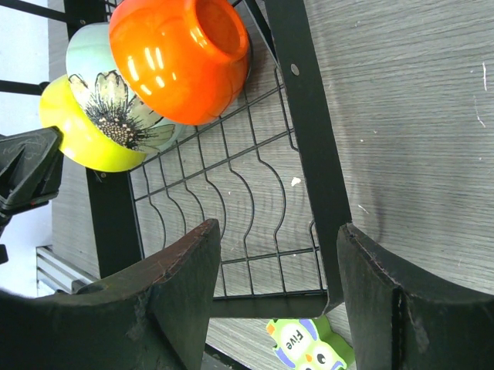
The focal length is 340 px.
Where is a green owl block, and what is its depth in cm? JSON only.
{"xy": [312, 348], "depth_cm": 26.0}
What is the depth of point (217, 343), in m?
0.36
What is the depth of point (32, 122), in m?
0.66
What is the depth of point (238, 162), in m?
0.32
